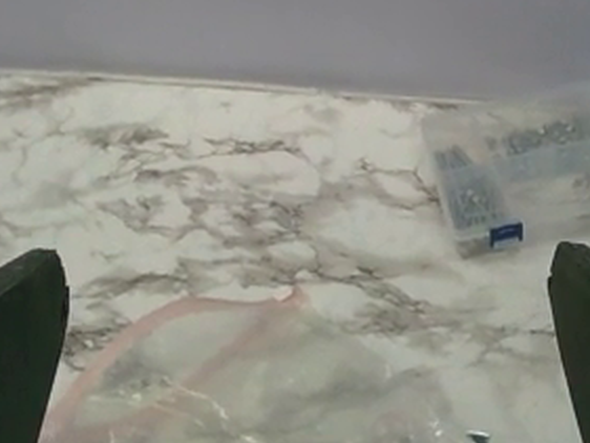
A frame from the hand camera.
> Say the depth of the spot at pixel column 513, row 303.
About 0.65 meters
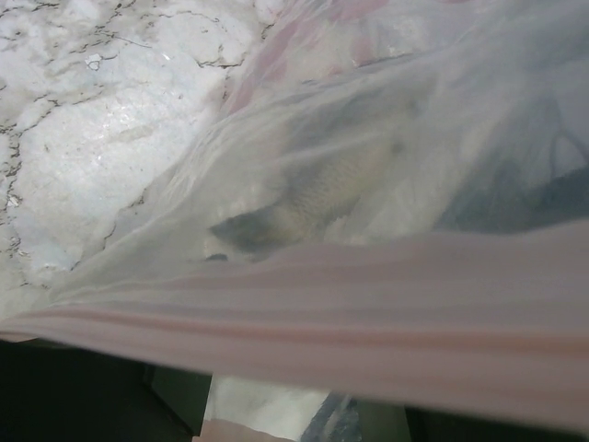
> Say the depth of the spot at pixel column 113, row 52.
About 0.16 meters
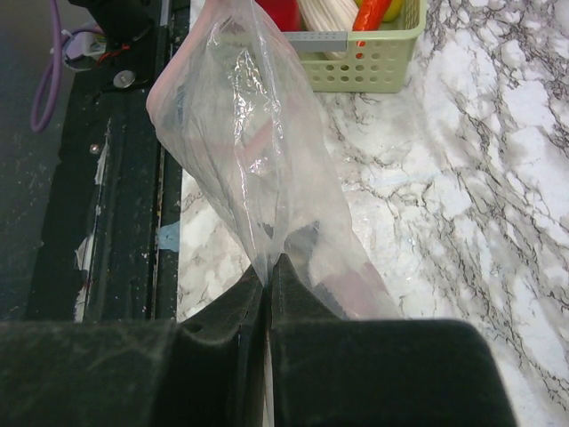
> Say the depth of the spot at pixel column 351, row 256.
About 0.31 meters
